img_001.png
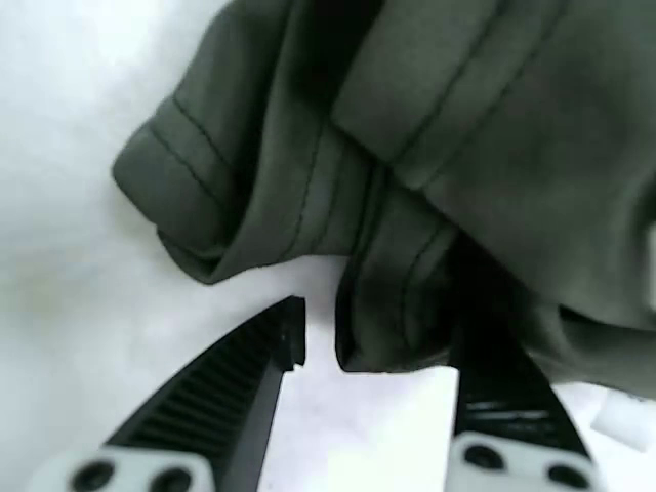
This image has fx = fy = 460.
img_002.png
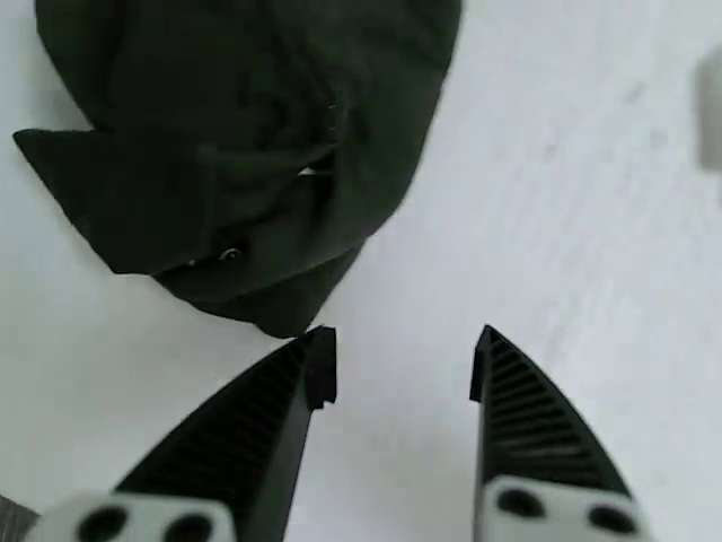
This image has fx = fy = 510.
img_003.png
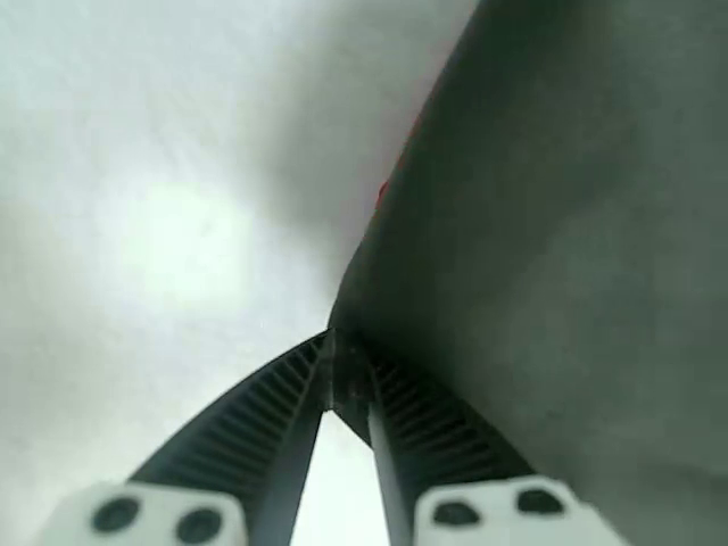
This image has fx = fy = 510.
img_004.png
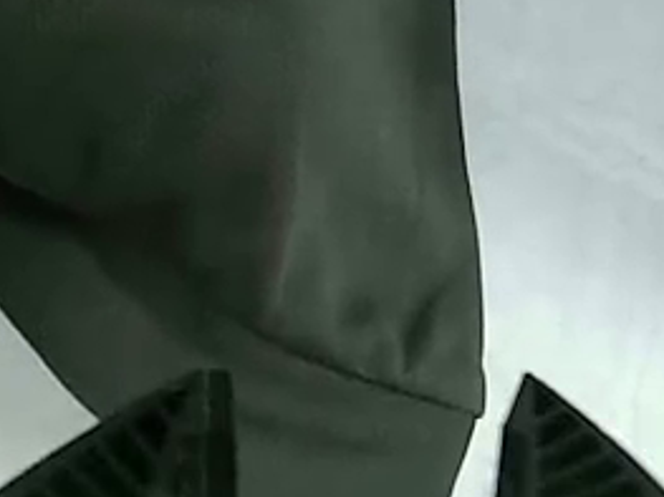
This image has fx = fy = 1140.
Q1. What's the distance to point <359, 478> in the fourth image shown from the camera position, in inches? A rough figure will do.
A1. The depth is 8 inches.

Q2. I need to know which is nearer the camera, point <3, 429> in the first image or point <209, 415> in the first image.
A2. Point <209, 415> in the first image is closer to the camera.

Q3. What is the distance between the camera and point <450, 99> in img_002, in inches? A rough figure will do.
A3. It's roughly 8 inches from the lens.

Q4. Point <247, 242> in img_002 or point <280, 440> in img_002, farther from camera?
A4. Probably point <247, 242> in img_002.

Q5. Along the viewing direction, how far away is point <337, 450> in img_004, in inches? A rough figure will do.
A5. 8 inches, roughly.

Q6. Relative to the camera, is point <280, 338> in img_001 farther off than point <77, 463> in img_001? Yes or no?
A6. Yes

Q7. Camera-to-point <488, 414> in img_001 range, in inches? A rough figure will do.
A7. Looks like 3 inches.

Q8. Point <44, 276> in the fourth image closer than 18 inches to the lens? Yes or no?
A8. Yes

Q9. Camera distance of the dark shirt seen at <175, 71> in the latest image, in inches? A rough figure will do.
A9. About 7 inches.

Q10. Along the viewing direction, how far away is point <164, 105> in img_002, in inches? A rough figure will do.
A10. Point <164, 105> in img_002 sits about 8 inches away.

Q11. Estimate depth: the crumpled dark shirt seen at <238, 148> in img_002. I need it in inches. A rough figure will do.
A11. 8 inches or so.

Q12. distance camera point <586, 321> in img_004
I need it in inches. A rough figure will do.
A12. 9 inches.

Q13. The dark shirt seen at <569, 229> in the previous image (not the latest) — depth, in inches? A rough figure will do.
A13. The depth is 6 inches.

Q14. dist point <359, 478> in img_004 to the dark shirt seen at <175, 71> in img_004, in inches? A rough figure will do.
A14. Approximately 3 inches.

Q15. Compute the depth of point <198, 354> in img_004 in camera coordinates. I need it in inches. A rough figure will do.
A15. I'd say 8 inches.

